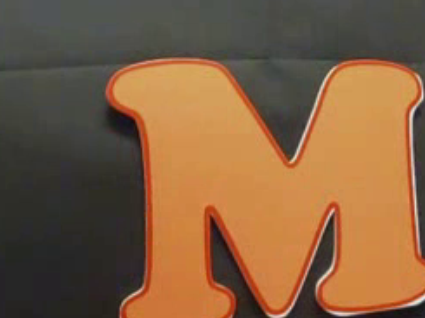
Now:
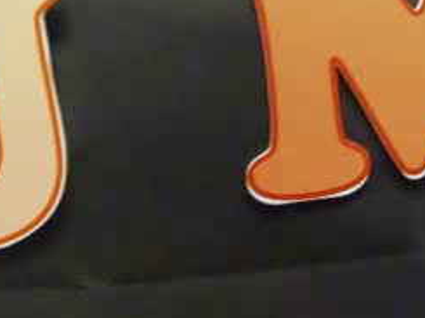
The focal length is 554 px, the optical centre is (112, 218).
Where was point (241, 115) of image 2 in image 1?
[120, 256]
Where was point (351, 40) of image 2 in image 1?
[226, 191]
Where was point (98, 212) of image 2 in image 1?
out of view
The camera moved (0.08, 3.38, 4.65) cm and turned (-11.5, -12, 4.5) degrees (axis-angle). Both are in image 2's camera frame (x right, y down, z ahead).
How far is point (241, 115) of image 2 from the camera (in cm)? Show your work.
Same point in image 1: (120, 256)
Lens distortion: too large to triangulate
Depth ≈ 52.8 cm
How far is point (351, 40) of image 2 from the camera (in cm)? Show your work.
Same point in image 1: (226, 191)
Lens distortion: too large to triangulate
Depth ≈ 48.2 cm
